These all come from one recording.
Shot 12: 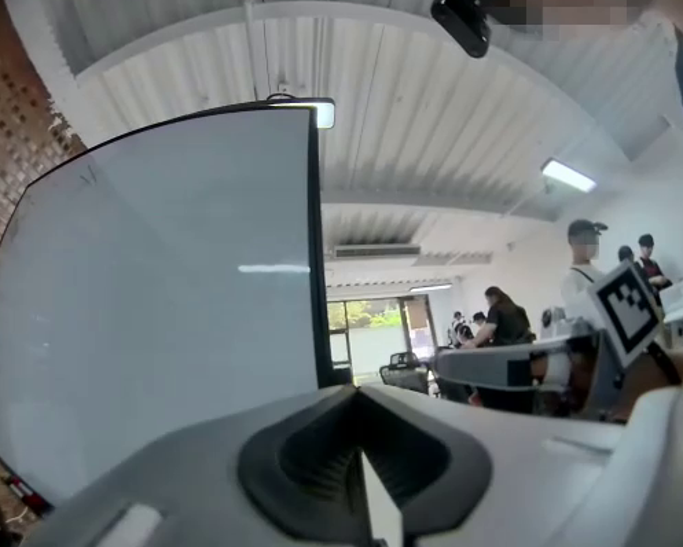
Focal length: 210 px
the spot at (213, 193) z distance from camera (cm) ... 28.3
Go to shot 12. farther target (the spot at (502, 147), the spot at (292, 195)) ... spot at (502, 147)
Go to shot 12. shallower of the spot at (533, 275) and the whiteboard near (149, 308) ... whiteboard near (149, 308)
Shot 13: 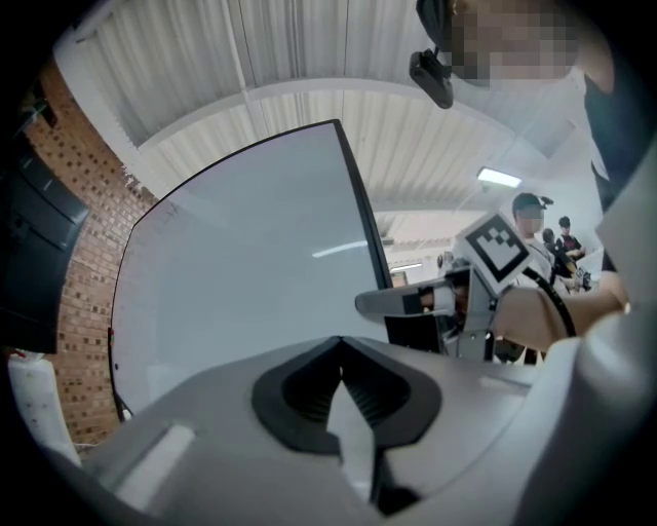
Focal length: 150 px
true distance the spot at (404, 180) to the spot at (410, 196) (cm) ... 40.2
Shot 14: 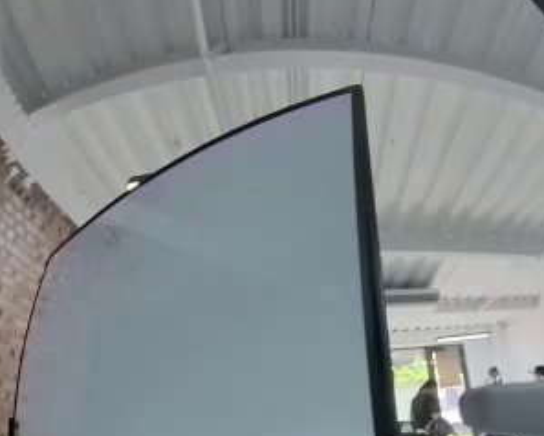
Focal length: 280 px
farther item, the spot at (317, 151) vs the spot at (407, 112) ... spot at (407, 112)
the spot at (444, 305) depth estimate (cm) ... 341.3
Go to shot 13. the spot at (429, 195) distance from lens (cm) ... 219.3
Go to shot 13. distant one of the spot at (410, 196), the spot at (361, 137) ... spot at (410, 196)
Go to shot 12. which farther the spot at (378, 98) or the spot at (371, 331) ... spot at (371, 331)
